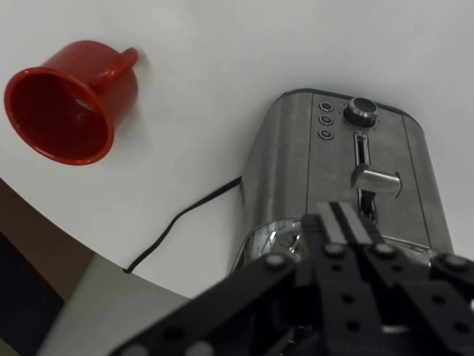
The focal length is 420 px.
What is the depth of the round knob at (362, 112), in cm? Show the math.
Actual span ~ 2.5 cm
Endpoints: (347, 107), (376, 117)
Apparent span = sqrt((376 - 347)**2 + (117 - 107)**2) = 31 px
Distance = focal length * actual span / apparent span = 420 * 2.5 / 31 = 33.9 cm
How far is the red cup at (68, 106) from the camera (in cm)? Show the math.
Actual span ~ 10.8 cm
Endpoints: (59, 161), (79, 41)
Apparent span = sqrt((79 - 59)**2 + (161 - 41)**2) = 122 px
Distance = focal length * actual span / apparent span = 420 * 10.8 / 122 = 37.2 cm
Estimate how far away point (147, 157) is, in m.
0.466
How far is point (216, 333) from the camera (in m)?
0.093
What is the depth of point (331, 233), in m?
0.143
